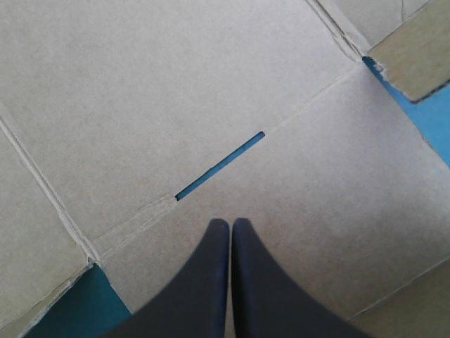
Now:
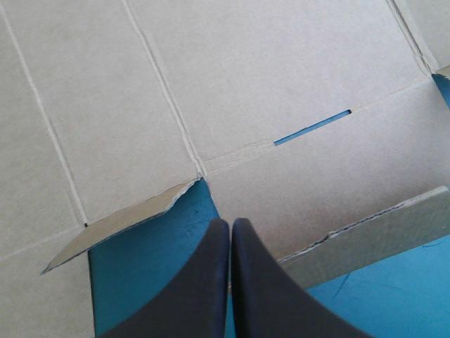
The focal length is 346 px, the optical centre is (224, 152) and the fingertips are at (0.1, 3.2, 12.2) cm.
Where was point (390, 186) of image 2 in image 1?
[338, 227]
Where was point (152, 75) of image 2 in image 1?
[3, 140]
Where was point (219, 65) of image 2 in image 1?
[82, 106]
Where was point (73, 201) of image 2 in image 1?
out of view
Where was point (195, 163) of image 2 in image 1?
[82, 245]
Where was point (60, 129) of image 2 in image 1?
out of view
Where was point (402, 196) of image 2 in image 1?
[356, 237]
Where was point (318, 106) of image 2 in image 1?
[222, 135]
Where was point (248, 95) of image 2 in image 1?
[129, 139]
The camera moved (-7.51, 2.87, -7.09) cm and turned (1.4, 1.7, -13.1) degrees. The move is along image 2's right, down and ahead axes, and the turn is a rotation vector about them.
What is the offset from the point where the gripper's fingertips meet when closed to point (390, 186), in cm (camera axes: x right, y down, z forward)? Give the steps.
Match in image 1: (338, 227)
Lens distortion: small
Corrected for the turn = (338, 227) rotated by (-1.4, -1.7, 13.1) degrees = (307, 258)
Disparity in x = 307 − 390 = -83 px
Pixels from centre = 307 − 224 = 83 px
Depth = (focal length × move right − pixels from centre × move ahead) ÷ disparity = (346 × (-7.51) − 83 × (-7.09)) ÷ (-83) = (-2598.46 − (-588.47)) ÷ (-83) = -2009.99 ÷ (-83) = 24.2 cm
Right of the camera = (x − centre x) × depth ÷ focal length = (390 − 224) × 24.2 ÷ 346 = 11.6 cm
Down from the camera = (y − centre y) × depth ÷ focal length = (186 − 152) × 24.2 ÷ 346 = 2.4 cm
Offset = (right, down, depth) − fingertips = (11.6, 2.4, 24.2) − (0.1, 3.2, 12.2) = (11.5, -0.8, 12.0) cm
Would the fingertips close on that exact spot? no
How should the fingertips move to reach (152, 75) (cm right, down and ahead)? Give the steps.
Match in image 1: (3, 140)
Lens distortion: small
Corrected for the turn = (3, 140) rotated by (-1.4, -1.7, 13.1) degrees = (-3, 96)
Disparity in x = -3 − 152 = -155 px
Pixels from centre = -3 − 224 = -227 px
Depth = (focal length × move right − pixels from centre × move ahead) ÷ disparity = (346 × (-7.51) − (-227) × (-7.09)) ÷ (-155) = (-2598.46 − 1609.43) ÷ (-155) = -4207.89 ÷ (-155) = 27.1 cm
Right of the camera = (x − centre x) × depth ÷ focal length = (152 − 224) × 27.1 ÷ 346 = -5.6 cm
Down from the camera = (y − centre y) × depth ÷ focal length = (75 − 152) × 27.1 ÷ 346 = -6.0 cm
Offset = (right, down, depth) − fingertips = (-5.6, -6.0, 27.1) − (0.1, 3.2, 12.2) = (-5.7, -9.2, 14.9) cm
Would the fingertips close on that exact spot? no
